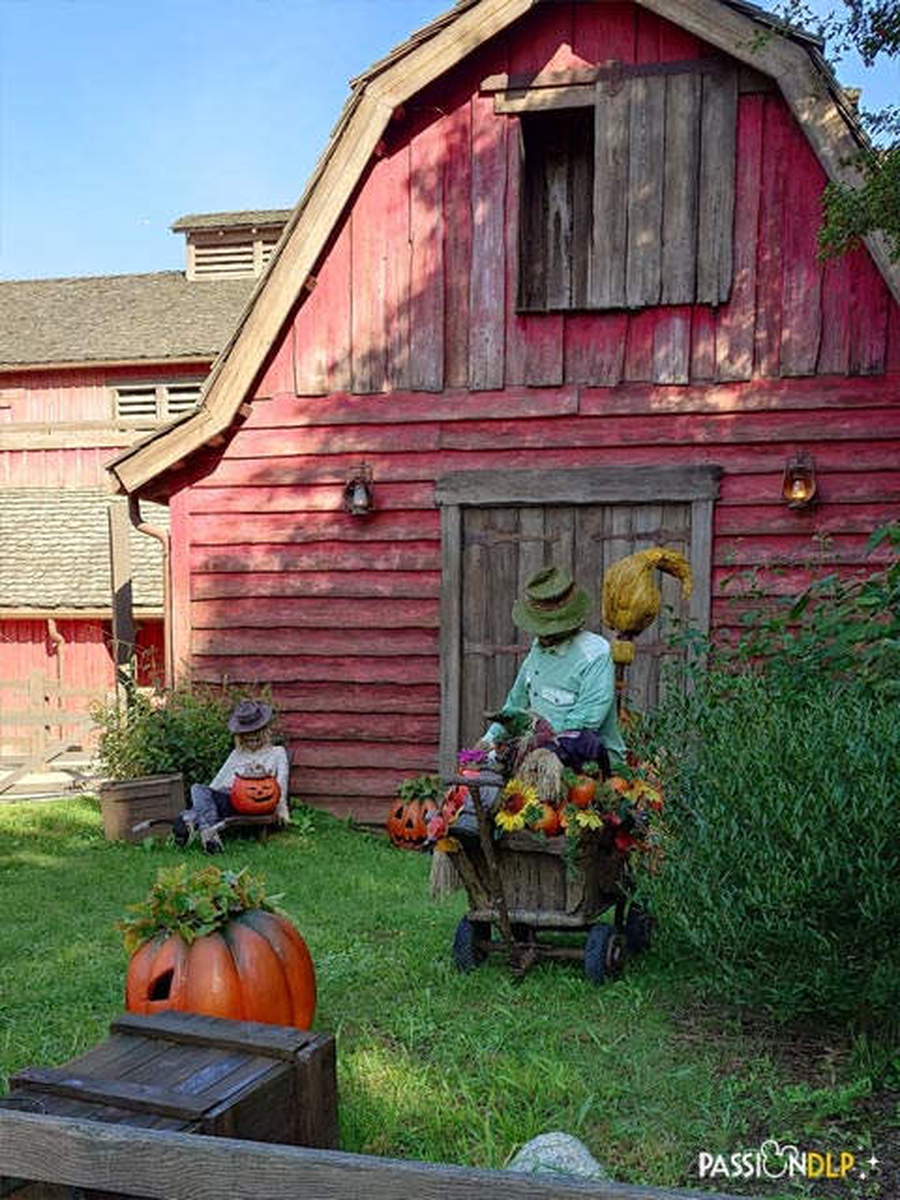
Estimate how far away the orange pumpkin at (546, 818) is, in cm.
451.6
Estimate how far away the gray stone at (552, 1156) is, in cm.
287.1
